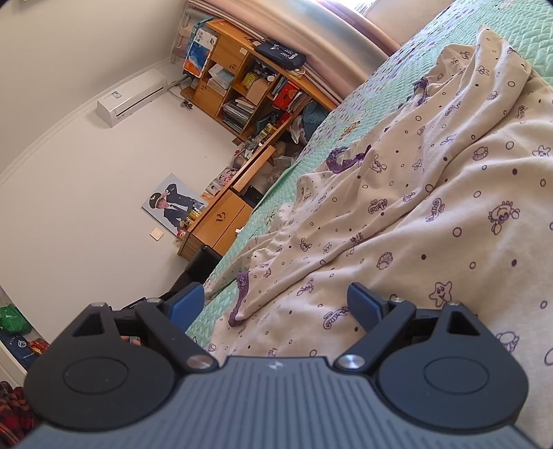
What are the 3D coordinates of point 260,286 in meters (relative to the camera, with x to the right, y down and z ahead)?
(-0.019, 0.070, 0.289)

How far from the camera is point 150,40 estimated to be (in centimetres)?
200.6

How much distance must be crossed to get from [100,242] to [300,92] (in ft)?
6.750

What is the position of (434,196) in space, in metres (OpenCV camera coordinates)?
(0.095, -0.018, 0.134)

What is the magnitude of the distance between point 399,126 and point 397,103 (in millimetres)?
207

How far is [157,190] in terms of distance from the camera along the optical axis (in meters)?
2.020

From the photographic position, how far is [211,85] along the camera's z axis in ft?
7.530

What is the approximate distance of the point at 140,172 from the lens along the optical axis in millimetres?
2006

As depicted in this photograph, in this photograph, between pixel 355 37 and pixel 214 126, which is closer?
pixel 355 37

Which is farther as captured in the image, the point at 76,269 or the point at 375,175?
the point at 76,269

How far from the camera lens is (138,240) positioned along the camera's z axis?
5.961ft

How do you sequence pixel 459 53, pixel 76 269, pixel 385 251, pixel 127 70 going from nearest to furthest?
pixel 385 251 → pixel 459 53 → pixel 76 269 → pixel 127 70

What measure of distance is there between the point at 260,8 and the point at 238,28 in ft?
1.002

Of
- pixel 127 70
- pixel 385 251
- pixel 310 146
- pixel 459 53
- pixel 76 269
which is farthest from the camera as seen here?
pixel 127 70

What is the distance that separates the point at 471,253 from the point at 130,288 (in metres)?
2.026

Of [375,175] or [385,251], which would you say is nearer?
[385,251]

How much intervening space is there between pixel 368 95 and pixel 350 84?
1.405 meters

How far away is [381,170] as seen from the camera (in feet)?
0.694

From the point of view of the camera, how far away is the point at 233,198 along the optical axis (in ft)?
5.656

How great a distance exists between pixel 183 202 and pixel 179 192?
0.104m

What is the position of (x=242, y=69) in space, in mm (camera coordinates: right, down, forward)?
(-330, -1457, 2074)

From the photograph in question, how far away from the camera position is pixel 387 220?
172 mm

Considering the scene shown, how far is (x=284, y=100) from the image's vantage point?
210.7cm
